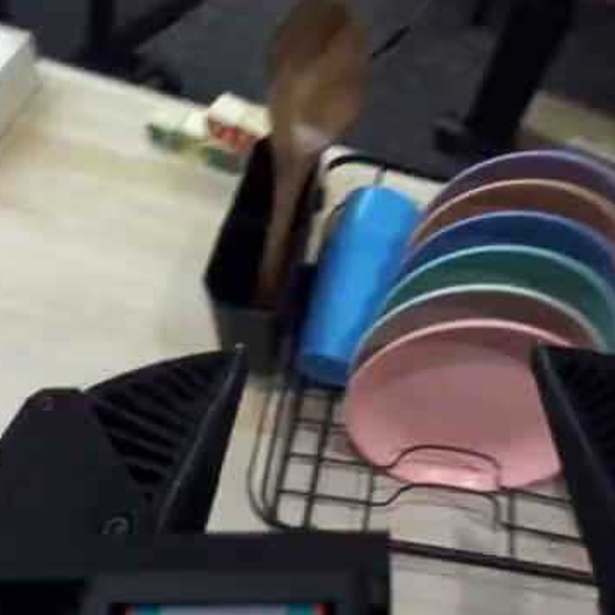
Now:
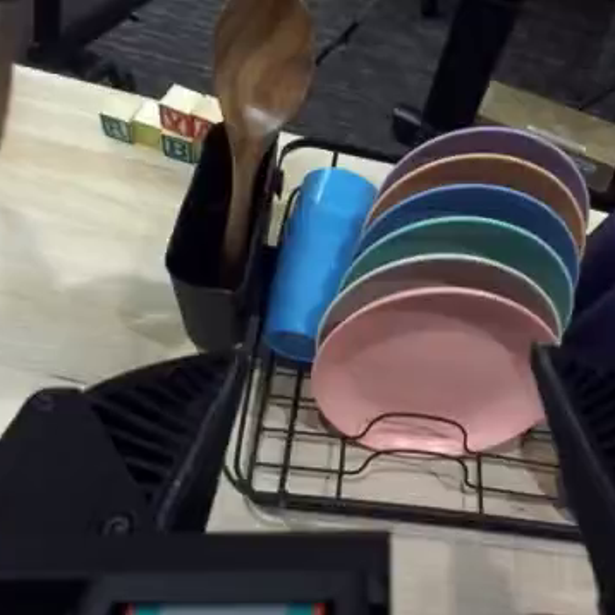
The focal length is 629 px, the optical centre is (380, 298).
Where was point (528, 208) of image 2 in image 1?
[574, 236]
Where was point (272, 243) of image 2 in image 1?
[310, 261]
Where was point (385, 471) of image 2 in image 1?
[415, 504]
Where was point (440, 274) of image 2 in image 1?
[484, 305]
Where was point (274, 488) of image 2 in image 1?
[298, 517]
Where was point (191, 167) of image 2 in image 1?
[234, 180]
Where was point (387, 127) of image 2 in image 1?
[428, 136]
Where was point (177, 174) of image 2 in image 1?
[220, 186]
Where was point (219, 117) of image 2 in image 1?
[266, 128]
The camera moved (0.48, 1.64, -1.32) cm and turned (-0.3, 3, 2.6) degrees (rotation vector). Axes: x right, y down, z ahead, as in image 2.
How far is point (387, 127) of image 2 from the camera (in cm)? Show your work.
Match in image 1: (428, 136)
Lens distortion: small
Corrected for the turn = (428, 136) rotated by (0.3, -3, -2.6) degrees = (388, 132)
Shift in y = 132 - 127 = 5 px, too small to triangulate
Depth by eye: about 199.9 cm
